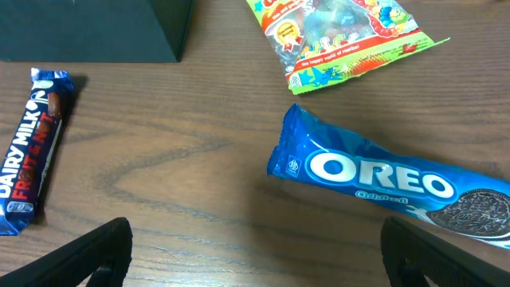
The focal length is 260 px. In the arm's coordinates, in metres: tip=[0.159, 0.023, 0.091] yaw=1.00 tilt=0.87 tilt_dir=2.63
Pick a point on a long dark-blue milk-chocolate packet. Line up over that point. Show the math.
Long dark-blue milk-chocolate packet: at (24, 170)
Going straight down, the gripper lands at: (262, 249)
Error right in the picture ~ -0.186 m
Error up in the picture ~ 0.055 m
Picture right, in the arm's axes = (cos(yaw), sin(yaw)) = (cos(1.00), sin(1.00)) = (0.540, 0.841)
Picture up, in the arm's axes = (-sin(yaw), cos(yaw)) = (-0.841, 0.540)
Move = error right * picture right + error up * picture up = -0.186 * (0.540, 0.841) + 0.055 * (-0.841, 0.540) = (-0.147, -0.127) m
Goal = tip + move = (0.159, 0.023) + (-0.147, -0.127) = (0.012, -0.104) m
Length of the move = sqrt((-0.147)**2 + (-0.127)**2) = 0.194 m
Lined up already (within 0.02 m)? 0.194 >= 0.02, so no
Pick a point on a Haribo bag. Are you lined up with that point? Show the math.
Haribo bag: at (335, 38)
Going straight down, the gripper lands at: (262, 249)
Error right in the picture ~ 0.069 m
Error up in the picture ~ 0.174 m
Picture right, in the arm's axes = (cos(yaw), sin(yaw)) = (cos(1.00), sin(1.00)) = (0.540, 0.841)
Picture up, in the arm's axes = (-sin(yaw), cos(yaw)) = (-0.841, 0.540)
Move = error right * picture right + error up * picture up = 0.069 * (0.540, 0.841) + 0.174 * (-0.841, 0.540) = (-0.109, 0.152) m
Goal = tip + move = (0.159, 0.023) + (-0.109, 0.152) = (0.050, 0.175) m
Length of the move = sqrt((-0.109)**2 + 0.152**2) = 0.187 m
Lined up (within 0.02 m)? 0.187 >= 0.02, so no
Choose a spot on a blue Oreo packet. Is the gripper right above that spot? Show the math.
Blue Oreo packet: at (324, 156)
Going straight down, the gripper lands at: (262, 249)
Error right in the picture ~ 0.043 m
Error up in the picture ~ 0.056 m
Picture right, in the arm's axes = (cos(yaw), sin(yaw)) = (cos(1.00), sin(1.00)) = (0.540, 0.841)
Picture up, in the arm's axes = (-sin(yaw), cos(yaw)) = (-0.841, 0.540)
Move = error right * picture right + error up * picture up = 0.043 * (0.540, 0.841) + 0.056 * (-0.841, 0.540) = (-0.024, 0.066) m
Goal = tip + move = (0.159, 0.023) + (-0.024, 0.066) = (0.135, 0.089) m
Length of the move = sqrt((-0.024)**2 + 0.066**2) = 0.070 m
Lined up (within 0.02 m)? 0.070 >= 0.02, so no
